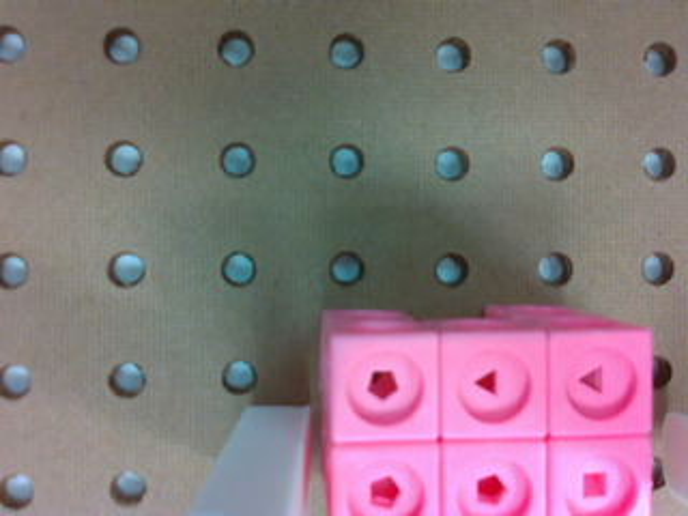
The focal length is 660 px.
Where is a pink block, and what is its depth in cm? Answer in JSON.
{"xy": [600, 478], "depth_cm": 11.7}
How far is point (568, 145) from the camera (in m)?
0.150
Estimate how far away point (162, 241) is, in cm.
14.3
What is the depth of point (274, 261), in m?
0.145
